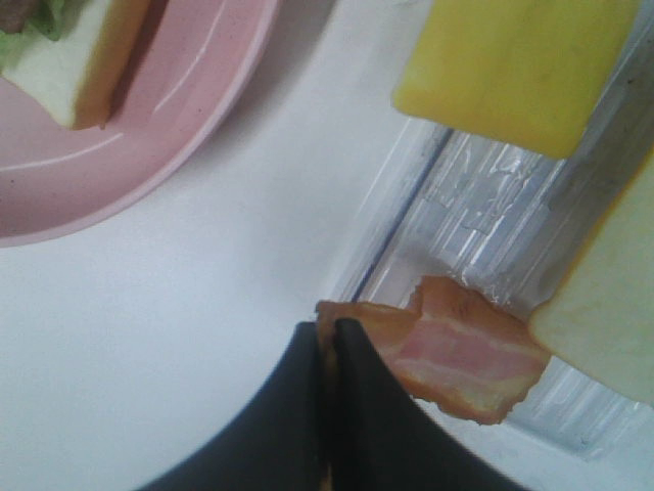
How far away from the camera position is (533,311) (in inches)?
6.47

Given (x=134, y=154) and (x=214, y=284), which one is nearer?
(x=134, y=154)

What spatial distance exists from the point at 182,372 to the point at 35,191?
8.7 cm

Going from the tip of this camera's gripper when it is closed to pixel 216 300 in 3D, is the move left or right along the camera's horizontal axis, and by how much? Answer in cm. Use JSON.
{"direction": "left", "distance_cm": 4.2}

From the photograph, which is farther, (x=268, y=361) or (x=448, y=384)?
(x=268, y=361)

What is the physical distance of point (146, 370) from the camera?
0.205m

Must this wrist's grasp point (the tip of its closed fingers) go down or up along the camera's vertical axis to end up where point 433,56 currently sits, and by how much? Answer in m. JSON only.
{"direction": "up", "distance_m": 0.065}

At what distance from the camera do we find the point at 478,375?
166 mm

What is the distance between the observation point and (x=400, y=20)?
0.158m

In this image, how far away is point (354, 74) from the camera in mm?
164

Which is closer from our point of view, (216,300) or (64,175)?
(64,175)

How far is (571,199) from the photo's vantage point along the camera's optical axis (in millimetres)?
165

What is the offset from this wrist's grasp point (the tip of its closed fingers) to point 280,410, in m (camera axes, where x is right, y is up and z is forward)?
(-0.007, 0.003, -0.041)

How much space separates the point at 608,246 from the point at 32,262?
7.73 inches

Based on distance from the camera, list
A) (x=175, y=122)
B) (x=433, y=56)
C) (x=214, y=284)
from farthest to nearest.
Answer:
(x=214, y=284)
(x=175, y=122)
(x=433, y=56)

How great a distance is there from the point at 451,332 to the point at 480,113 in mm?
75

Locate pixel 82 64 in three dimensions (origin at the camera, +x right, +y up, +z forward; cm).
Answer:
(-6.7, 4.5, 14.2)

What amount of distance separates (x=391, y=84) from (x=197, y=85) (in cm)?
6.1

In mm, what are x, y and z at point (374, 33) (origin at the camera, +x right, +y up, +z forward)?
(15, 60, 160)

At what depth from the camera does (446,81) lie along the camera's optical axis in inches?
4.16

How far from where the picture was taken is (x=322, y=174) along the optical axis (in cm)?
17.5

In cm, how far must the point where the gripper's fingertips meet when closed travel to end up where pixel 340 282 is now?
6.8

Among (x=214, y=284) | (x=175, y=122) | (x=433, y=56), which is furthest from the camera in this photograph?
(x=214, y=284)

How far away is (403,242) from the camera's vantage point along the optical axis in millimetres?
181

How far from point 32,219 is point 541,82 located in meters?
0.152

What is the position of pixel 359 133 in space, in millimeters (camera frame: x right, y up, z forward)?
(11, 31, 170)

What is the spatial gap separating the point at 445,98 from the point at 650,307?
0.090m
